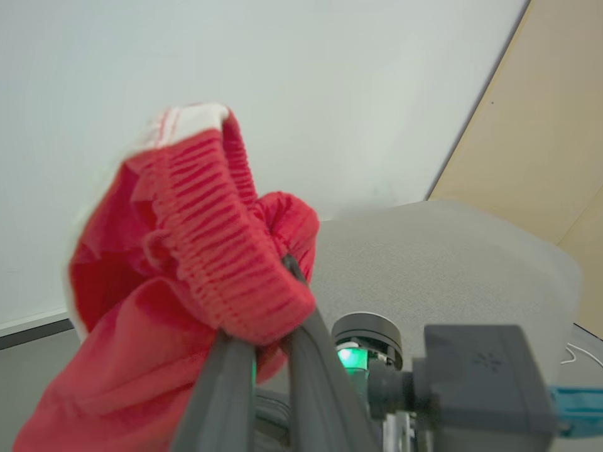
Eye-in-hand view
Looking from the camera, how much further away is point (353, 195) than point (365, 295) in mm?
702
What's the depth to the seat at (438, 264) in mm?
717
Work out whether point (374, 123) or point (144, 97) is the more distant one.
point (374, 123)
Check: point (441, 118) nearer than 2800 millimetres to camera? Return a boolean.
True
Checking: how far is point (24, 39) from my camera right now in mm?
393
